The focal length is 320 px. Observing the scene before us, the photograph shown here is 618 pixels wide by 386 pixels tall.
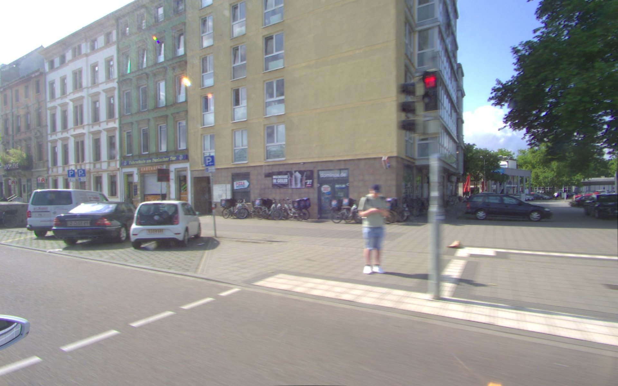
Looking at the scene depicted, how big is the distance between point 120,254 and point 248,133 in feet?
43.4

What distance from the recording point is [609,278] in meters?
5.99

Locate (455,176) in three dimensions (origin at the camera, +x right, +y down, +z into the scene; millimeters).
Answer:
(18502, -2752, 39929)

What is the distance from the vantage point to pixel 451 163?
2891 cm

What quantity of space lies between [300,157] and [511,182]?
3086 inches

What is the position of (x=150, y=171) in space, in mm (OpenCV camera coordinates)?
(-13131, -2193, 26080)

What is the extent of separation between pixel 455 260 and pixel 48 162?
144 feet

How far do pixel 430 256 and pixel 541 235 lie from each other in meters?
5.84

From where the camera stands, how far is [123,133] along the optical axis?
28.7 metres

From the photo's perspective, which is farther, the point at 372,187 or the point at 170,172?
the point at 170,172

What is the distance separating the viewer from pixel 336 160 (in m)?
17.6

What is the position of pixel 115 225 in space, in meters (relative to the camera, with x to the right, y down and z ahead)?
(-7.37, 0.99, 12.01)

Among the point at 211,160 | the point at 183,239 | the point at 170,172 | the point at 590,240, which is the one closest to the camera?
the point at 590,240

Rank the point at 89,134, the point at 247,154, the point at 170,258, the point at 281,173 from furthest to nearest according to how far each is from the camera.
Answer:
the point at 89,134 → the point at 247,154 → the point at 281,173 → the point at 170,258

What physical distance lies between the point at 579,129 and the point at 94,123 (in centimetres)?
3860

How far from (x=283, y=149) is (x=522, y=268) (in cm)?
1464

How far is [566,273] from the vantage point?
21.2ft

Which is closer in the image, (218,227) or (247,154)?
(218,227)

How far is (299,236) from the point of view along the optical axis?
12.5 meters

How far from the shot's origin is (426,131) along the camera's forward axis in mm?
22001

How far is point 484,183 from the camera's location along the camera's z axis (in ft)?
227

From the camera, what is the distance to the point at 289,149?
19.2 meters

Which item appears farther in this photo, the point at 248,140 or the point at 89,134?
the point at 89,134
